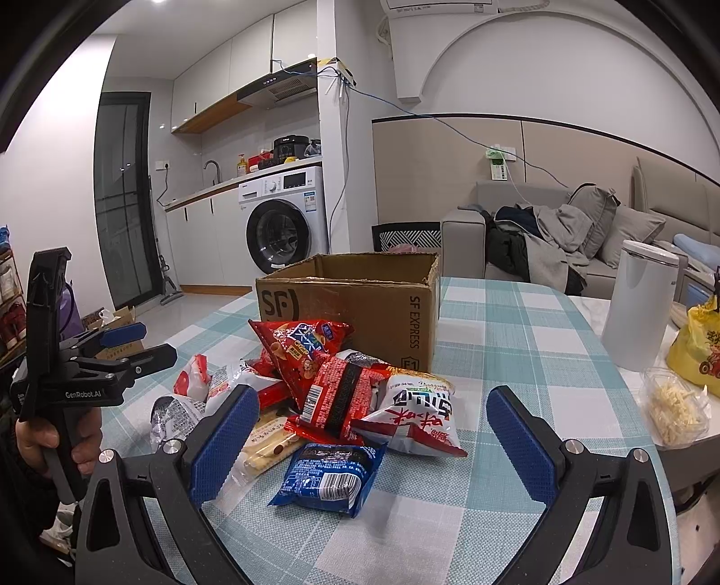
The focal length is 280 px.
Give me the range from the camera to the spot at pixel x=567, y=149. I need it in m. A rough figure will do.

1.8 m

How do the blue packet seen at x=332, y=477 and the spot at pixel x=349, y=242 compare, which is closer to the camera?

the blue packet seen at x=332, y=477

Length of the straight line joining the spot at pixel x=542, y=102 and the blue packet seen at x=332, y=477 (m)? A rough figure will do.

3.1 m

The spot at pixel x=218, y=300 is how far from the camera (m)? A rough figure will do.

2.5 m

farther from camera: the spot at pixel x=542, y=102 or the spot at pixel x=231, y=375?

the spot at pixel x=542, y=102

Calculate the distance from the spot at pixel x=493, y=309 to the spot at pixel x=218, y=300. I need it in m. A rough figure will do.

2.7 m

